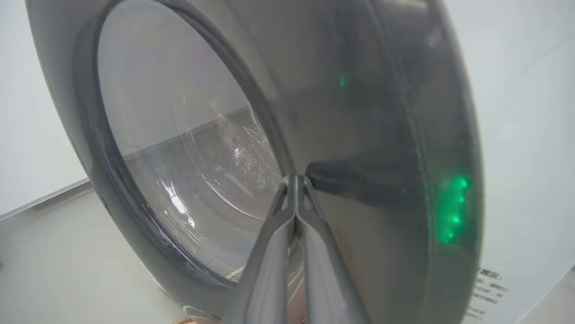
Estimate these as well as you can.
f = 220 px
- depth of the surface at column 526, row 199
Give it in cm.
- 8.6 centimeters
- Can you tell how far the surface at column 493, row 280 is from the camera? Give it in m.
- 0.105 meters
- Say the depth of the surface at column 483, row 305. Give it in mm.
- 112 millimeters
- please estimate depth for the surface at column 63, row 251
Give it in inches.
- 24.1 inches
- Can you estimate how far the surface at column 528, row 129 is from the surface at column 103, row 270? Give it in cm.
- 83.6 centimeters
